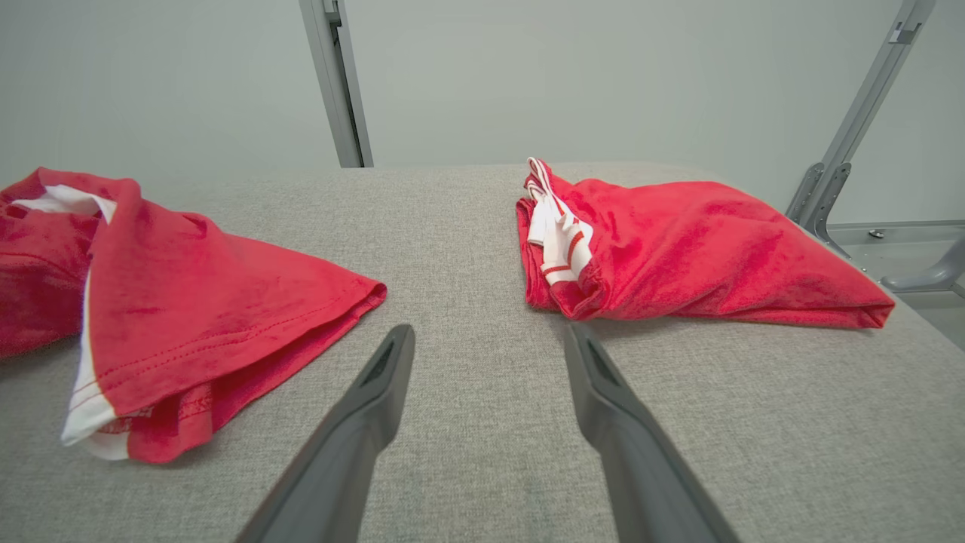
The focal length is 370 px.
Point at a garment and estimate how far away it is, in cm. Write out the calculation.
Position in the image: (175, 310)
Opposite edges: (105, 458), (204, 216)
Span in the image = sqrt((204 - 105)**2 + (458 - 216)**2) = 261 px
Real span ~ 12.4 cm
Depth = focal length * real span / span in the image = 370 * 12.4 / 261 = 17.6 cm
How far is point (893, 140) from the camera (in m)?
0.788
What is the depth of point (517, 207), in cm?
30.5
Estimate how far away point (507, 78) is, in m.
0.658
